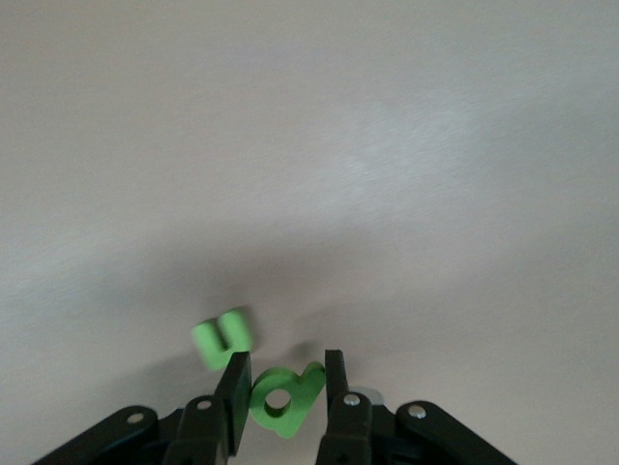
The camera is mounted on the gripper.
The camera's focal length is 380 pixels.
Q: In this picture, how far from the camera is the spot at pixel <306, 90>? Use a full sentence.
A: From the lens, the spot at pixel <306, 90> is about 0.181 meters away.
Q: In this picture, how far from the camera is the spot at pixel <93, 377>? Use a full sentence.
A: From the lens, the spot at pixel <93, 377> is about 0.185 meters away.
Q: In this picture, how far from the camera is the spot at pixel <433, 59>? Use a full sentence.
A: From the lens, the spot at pixel <433, 59> is about 0.181 meters away.
